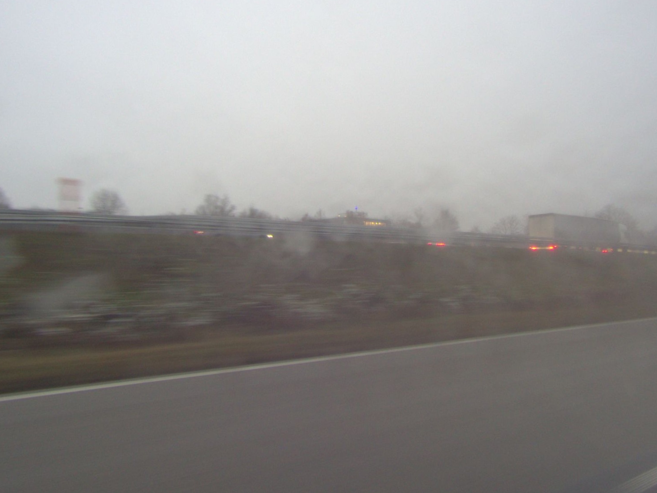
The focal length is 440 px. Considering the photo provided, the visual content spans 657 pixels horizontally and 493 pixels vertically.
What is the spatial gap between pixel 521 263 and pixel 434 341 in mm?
23254

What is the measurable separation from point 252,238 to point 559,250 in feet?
77.8

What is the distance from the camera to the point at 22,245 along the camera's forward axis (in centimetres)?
1390

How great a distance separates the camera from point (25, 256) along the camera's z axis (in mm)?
13519

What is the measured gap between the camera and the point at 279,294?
16.9 meters

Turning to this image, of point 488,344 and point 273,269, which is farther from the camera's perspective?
point 273,269

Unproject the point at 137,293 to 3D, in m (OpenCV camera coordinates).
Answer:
(-6.24, 1.49, 14.00)

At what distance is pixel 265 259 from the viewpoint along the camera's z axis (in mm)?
18215

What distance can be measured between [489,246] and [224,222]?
17.2 metres

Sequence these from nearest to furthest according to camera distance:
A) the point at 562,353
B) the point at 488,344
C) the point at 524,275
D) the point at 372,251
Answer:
the point at 562,353 → the point at 488,344 → the point at 372,251 → the point at 524,275

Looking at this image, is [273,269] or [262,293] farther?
[273,269]

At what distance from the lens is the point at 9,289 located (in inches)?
486

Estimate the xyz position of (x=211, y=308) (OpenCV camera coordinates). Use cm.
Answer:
(-403, 203, 1481)

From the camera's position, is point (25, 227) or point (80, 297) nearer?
point (80, 297)

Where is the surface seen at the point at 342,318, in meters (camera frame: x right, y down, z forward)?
(0.38, 1.96, 12.41)

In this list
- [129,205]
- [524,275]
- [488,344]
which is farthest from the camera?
[524,275]

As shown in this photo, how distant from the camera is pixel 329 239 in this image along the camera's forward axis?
70.8ft

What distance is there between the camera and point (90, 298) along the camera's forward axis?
1315 centimetres

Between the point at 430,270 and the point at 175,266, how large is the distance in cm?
1305

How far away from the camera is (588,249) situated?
35.5m

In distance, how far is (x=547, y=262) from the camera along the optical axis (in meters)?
30.2

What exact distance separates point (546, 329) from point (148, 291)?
11681 mm

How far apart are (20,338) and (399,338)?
10027mm
